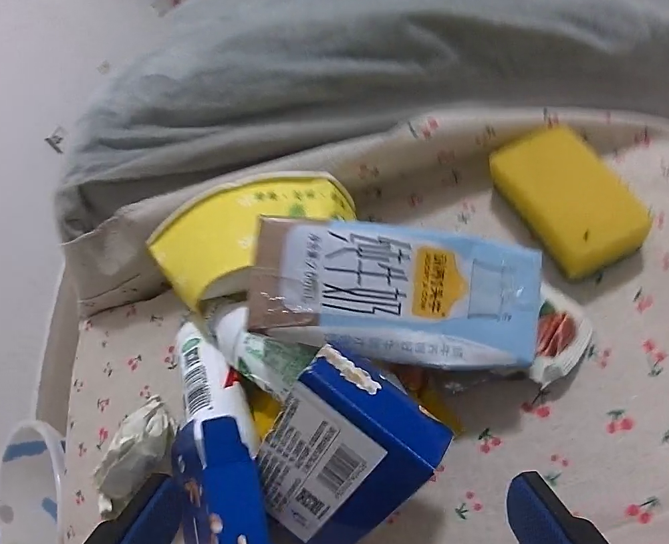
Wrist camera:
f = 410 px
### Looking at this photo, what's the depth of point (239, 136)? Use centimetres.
26.8 centimetres

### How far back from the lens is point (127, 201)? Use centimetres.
27.8 centimetres

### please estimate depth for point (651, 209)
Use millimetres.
215 millimetres

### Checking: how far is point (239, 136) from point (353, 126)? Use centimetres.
7.6 centimetres

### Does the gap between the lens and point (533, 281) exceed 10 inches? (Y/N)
N

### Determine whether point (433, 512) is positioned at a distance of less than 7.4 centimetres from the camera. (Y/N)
N

